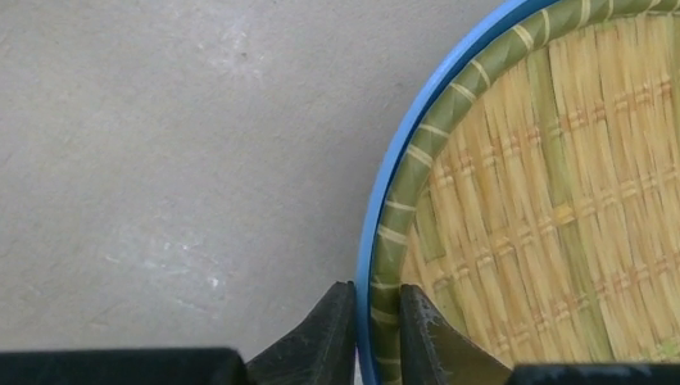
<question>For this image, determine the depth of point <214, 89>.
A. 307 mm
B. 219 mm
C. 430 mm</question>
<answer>B. 219 mm</answer>
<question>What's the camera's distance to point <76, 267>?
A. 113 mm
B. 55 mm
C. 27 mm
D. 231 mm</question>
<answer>D. 231 mm</answer>
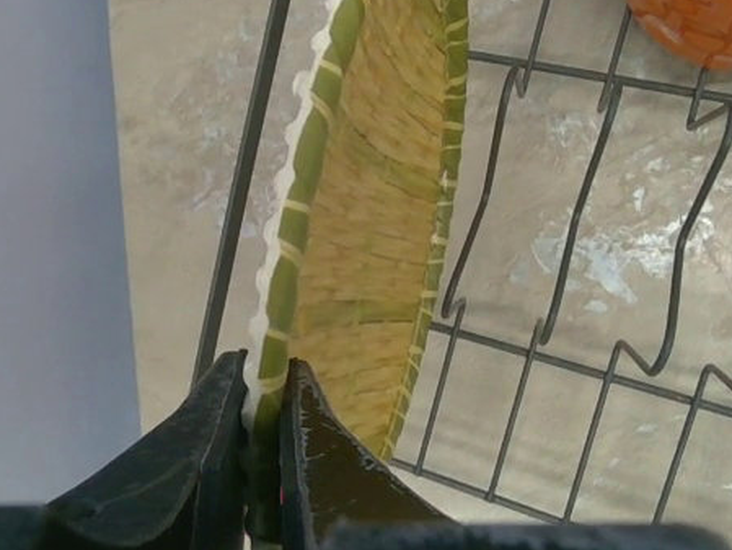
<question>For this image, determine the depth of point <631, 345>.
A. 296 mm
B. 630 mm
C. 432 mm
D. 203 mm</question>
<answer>A. 296 mm</answer>
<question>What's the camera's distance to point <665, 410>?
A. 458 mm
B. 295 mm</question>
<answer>B. 295 mm</answer>
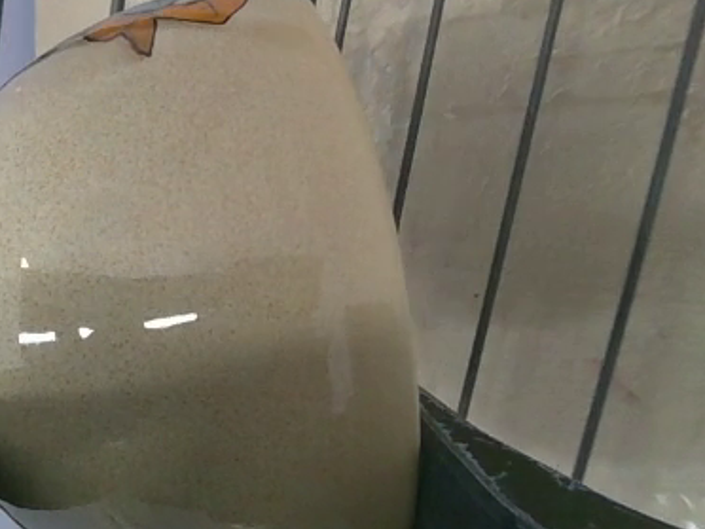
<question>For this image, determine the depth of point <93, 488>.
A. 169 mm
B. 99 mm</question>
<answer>B. 99 mm</answer>
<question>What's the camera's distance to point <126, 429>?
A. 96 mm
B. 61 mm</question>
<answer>A. 96 mm</answer>
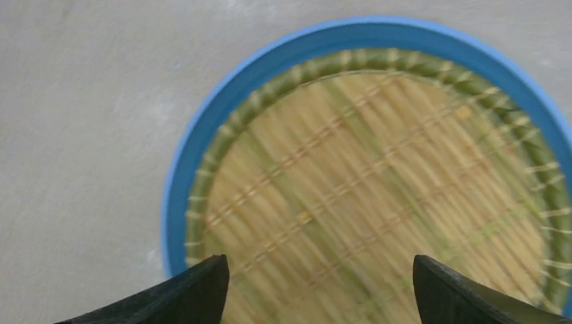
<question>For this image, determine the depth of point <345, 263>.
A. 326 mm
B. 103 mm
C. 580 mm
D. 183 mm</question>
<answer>D. 183 mm</answer>
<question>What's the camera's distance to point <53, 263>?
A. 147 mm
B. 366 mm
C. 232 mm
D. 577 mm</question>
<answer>C. 232 mm</answer>
